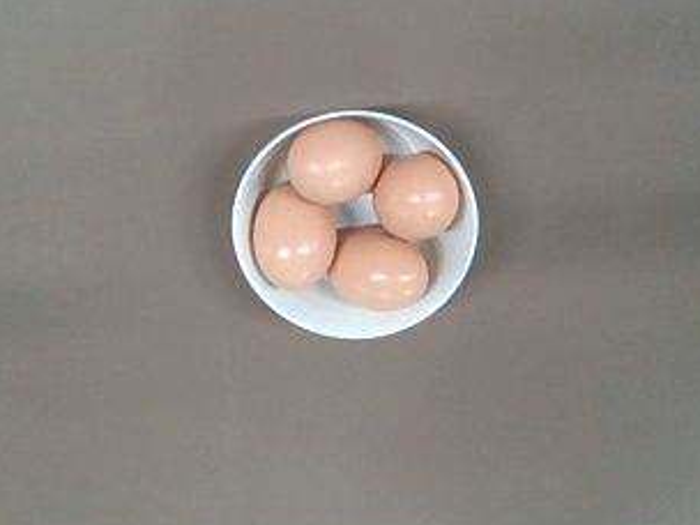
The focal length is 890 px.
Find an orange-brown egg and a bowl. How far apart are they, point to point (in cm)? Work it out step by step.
Orange-brown egg: pixel (378, 272), depth ≈ 43.9 cm
Bowl: pixel (316, 309), depth ≈ 45.8 cm
Offset in the image plane ≈ 3.6 cm
Depth offset = 45.8 - 43.9 = 1.9 cm
Distance = sqrt(offset in the image plane^2 + depth offset^2) = sqrt(3.6^2 + 1.9^2) = 4.1 cm
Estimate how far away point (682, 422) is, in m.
0.530
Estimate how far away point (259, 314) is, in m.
0.505
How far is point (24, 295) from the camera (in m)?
0.503
